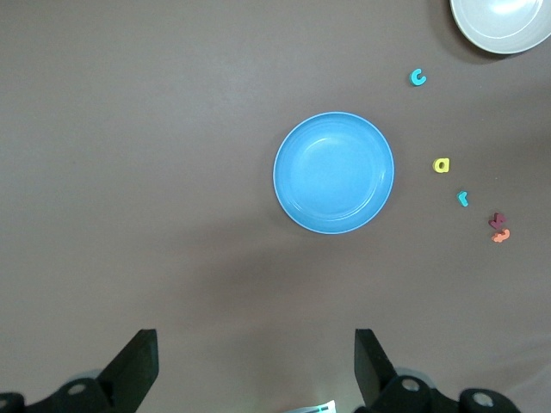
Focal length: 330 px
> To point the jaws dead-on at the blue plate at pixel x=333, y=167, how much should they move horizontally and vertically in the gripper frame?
right by 10.1 cm; up by 9.9 cm
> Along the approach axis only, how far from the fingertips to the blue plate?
about 40.0 cm
